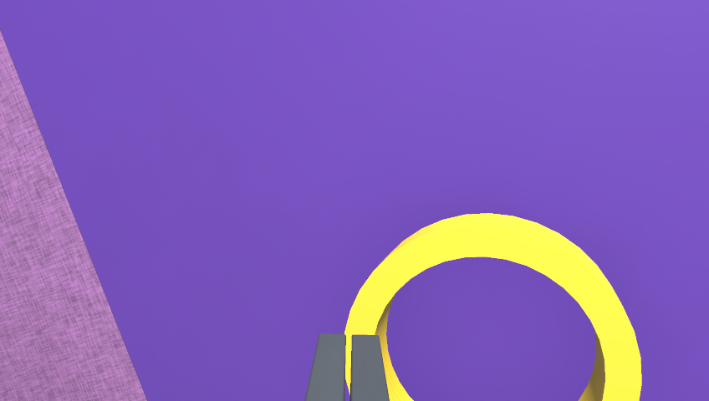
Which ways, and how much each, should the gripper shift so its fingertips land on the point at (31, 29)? 13.8 centimeters to the left; 4.7 centimeters up; 17.0 centimeters forward
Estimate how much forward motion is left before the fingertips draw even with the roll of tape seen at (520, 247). 7.8 centimeters
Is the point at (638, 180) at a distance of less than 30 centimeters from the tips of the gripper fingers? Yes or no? Yes
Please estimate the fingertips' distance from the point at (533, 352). 12.5 centimeters
